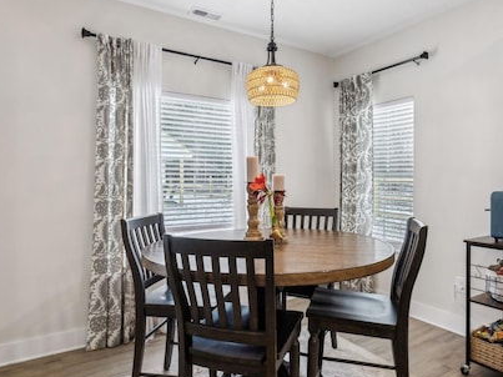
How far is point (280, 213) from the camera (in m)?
2.248
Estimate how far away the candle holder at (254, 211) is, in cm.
222.1
